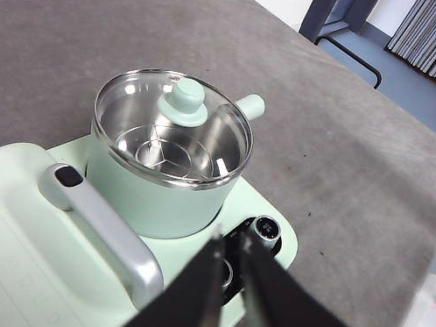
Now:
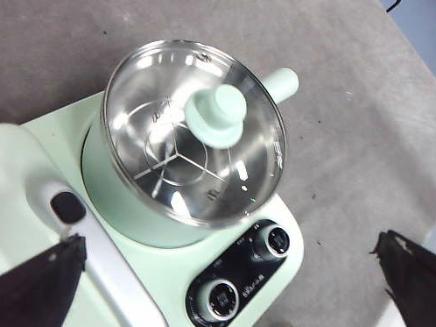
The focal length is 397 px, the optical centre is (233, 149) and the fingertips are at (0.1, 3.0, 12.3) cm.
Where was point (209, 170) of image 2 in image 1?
[193, 170]
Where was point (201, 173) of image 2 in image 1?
[187, 172]
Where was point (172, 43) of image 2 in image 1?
[144, 72]
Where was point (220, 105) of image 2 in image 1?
[182, 89]
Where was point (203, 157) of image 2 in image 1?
[186, 160]
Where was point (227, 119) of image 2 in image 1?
[190, 98]
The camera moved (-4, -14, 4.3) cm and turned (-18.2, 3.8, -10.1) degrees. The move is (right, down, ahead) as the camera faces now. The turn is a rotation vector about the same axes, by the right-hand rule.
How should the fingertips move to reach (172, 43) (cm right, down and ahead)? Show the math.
Same point in image 1: (144, 72)
Lens distortion: small
Corrected for the turn = (144, 72) rotated by (18.2, -3.8, 10.1) degrees = (131, -95)
Disparity in y = -95 − 43 = -138 px
Pixels from centre = -95 − 149 = -244 px
Depth = (focal length × move down − pixels from centre × move ahead) / disparity = (397 × (-14) − (-244) × 4.3) / (-138) = (-5558 − (-1049.2)) / (-138) = -4508.8 / (-138) = 32.7 cm
Right of the camera = (x − centre x) × depth / focal length = (172 − 233) × 32.7 / 397 = -5.0 cm
Down from the camera = (y − centre y) × depth / focal length = (43 − 149) × 32.7 / 397 = -8.7 cm
From the fingertips = (right, down, depth) − fingertips = (-5.0, -8.7, 32.7) − (0.1, 3.0, 12.3) = (-5.1, -11.7, 20.4) cm
Between the fingers? no
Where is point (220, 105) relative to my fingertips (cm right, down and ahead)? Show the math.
Same point in image 1: (182, 89)
Lens distortion: small
Corrected for the turn = (182, 89) rotated by (18.2, -3.8, 10.1) degrees = (172, -64)
Disparity in y = -64 − 105 = -169 px
Pixels from centre = -64 − 149 = -213 px
Depth = (focal length × move down − pixels from centre × move ahead) / disparity = (397 × (-14) − (-213) × 4.3) / (-169) = (-5558 − (-915.9)) / (-169) = -4642.1 / (-169) = 27.5 cm
Right of the camera = (x − centre x) × depth / focal length = (220 − 233) × 27.5 / 397 = -0.9 cm
Down from the camera = (y − centre y) × depth / focal length = (105 − 149) × 27.5 / 397 = -3.0 cm
From the fingertips = (right, down, depth) − fingertips = (-0.9, -3.0, 27.5) − (0.1, 3.0, 12.3) = (-1.0, -6.0, 15.2) cm
Between the fingers? no
